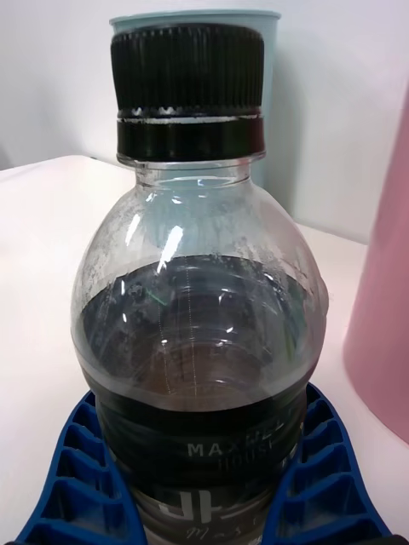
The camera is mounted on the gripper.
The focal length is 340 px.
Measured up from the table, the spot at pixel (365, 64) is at 17.8 cm.
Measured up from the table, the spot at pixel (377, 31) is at 20.4 cm.
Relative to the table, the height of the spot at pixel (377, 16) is 21.4 cm.
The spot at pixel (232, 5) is 23.8 cm above the table.
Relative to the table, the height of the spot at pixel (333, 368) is 0.0 cm.
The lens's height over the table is 19.3 cm.
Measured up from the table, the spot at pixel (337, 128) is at 11.8 cm.
